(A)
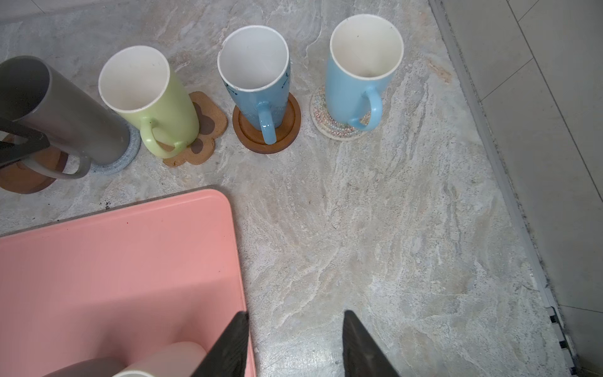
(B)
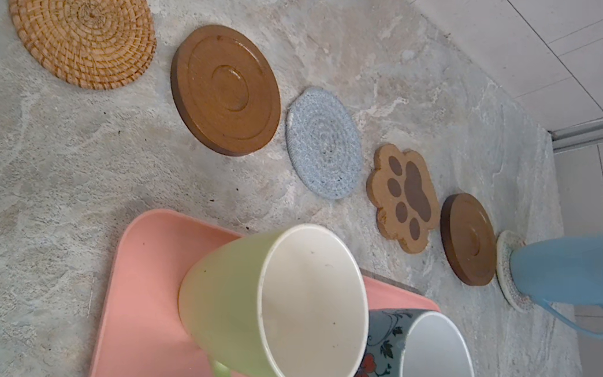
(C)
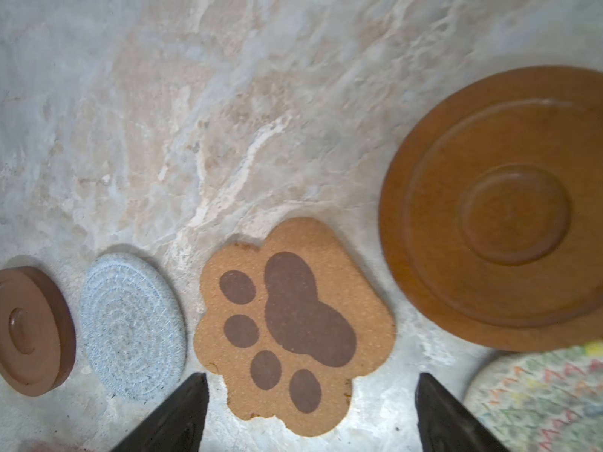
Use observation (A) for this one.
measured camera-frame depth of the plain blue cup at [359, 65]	29.3 centimetres
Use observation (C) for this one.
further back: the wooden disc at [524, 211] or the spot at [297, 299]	The spot at [297, 299]
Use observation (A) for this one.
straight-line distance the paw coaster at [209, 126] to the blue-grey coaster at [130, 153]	13.2 centimetres
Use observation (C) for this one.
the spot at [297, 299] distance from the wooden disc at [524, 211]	11.5 centimetres
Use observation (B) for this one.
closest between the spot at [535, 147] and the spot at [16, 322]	The spot at [16, 322]
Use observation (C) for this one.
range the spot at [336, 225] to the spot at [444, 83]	8.1 centimetres
